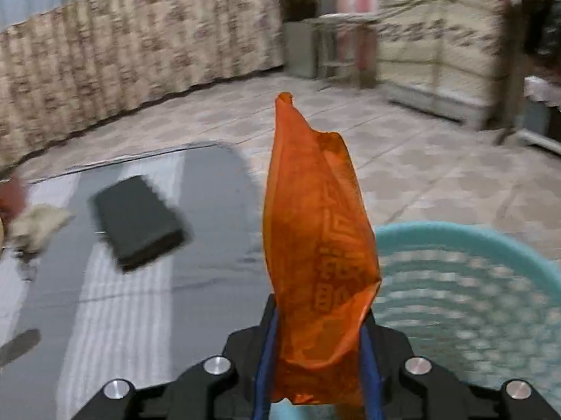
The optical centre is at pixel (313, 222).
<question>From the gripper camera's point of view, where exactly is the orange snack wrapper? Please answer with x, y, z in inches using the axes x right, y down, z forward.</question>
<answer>(0.0, 0.3, 3.8)</answer>
